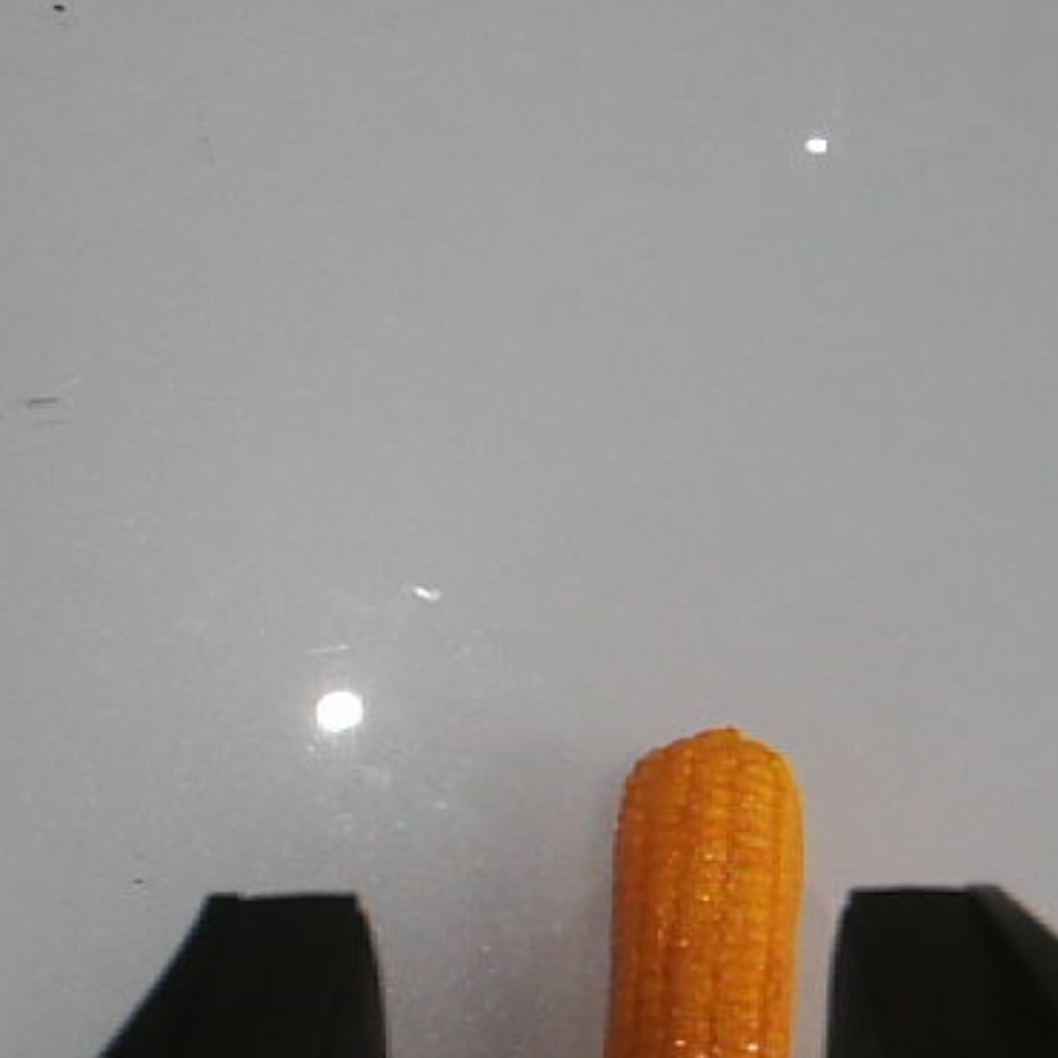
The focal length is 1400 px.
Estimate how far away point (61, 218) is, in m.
0.503
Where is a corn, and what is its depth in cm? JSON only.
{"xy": [710, 819], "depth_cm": 31.6}
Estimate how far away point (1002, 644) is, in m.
0.393
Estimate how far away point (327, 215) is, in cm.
50.2
